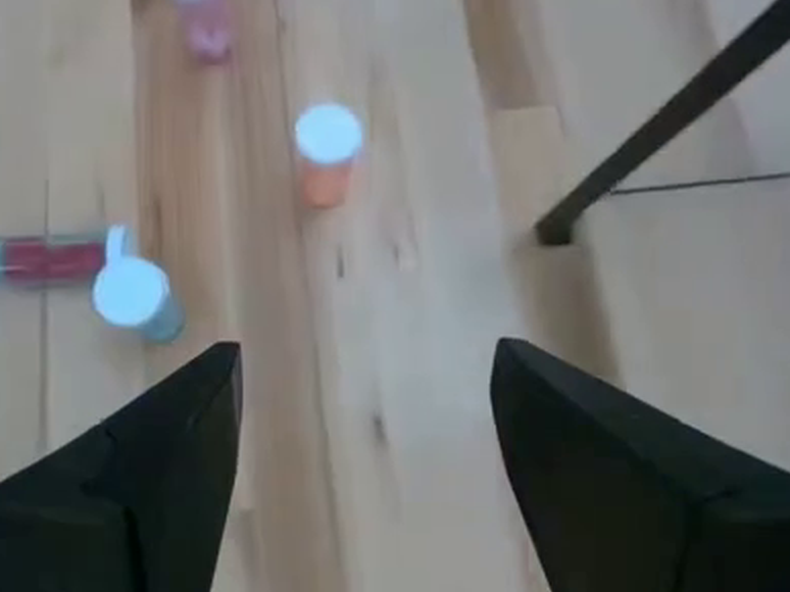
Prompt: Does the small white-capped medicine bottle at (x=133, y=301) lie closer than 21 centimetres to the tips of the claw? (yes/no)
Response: yes

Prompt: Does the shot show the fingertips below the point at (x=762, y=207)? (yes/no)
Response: yes

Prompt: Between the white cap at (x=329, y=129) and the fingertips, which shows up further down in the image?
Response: the fingertips

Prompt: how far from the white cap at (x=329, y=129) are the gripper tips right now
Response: 17.0 centimetres

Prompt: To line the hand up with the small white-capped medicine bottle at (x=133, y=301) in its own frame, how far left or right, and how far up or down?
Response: left: 7.5 centimetres; down: 4.6 centimetres

